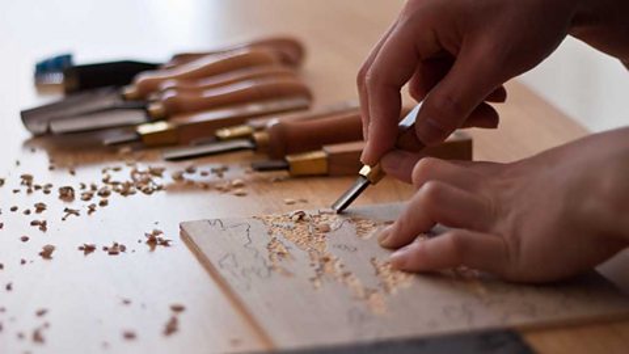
What does the chisel with wooden handle at (121,105) measure across?
Answer:
About 1.0 inches.
Need depth of the wooden tool handle at (199,70) from the camera.
Answer:
About 45.5 inches.
I want to know how far the chisel with wooden handle at (121,105) is from the camera.
Answer:
About 43.5 inches.
Kindly provide the distance between the chisel with wooden handle at (121,105) and the wooden tool handle at (199,70).
Answer:
About 2.9 inches.
